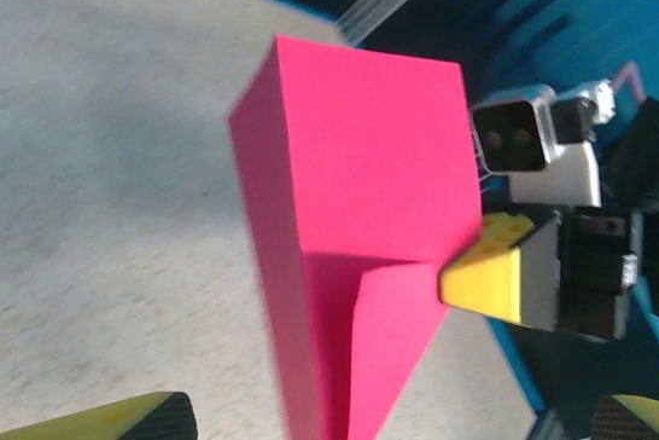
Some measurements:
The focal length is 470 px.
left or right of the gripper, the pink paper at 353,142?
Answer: That's left.
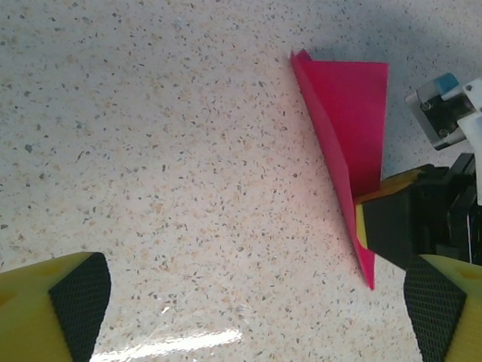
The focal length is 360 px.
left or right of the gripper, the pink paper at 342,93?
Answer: That's right.
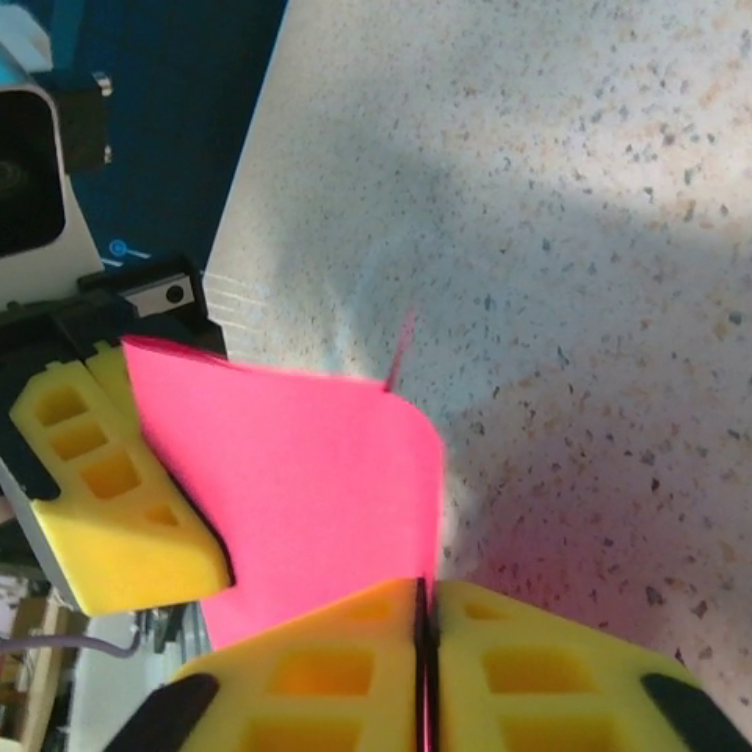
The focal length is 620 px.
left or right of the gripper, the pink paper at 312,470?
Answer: That's left.
